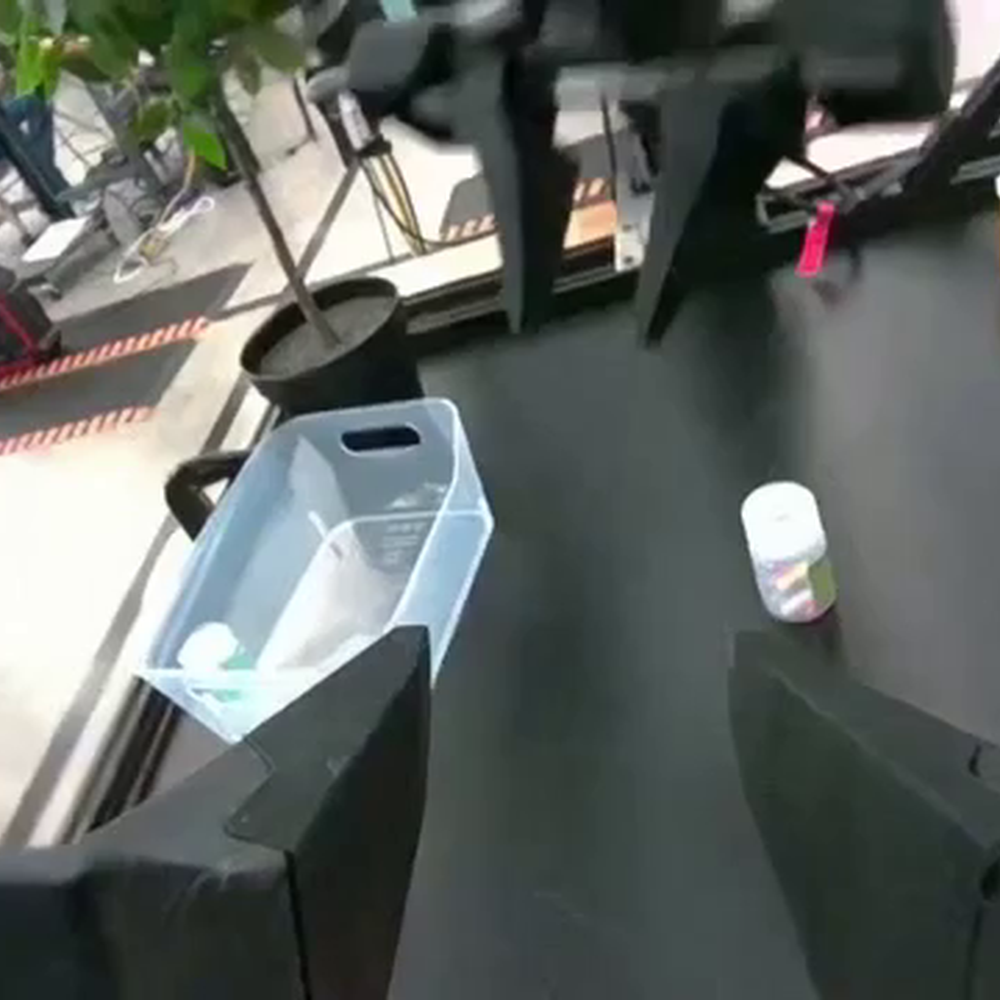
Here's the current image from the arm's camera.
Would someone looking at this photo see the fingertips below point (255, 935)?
No.

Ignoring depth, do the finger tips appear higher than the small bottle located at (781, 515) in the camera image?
No.

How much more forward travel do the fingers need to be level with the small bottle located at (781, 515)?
0.274 m from the fingertips.

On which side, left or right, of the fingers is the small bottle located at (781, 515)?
Looks like right.

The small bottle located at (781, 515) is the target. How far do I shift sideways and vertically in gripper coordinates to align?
The gripper should go 0.112 m right and 0.082 m down.

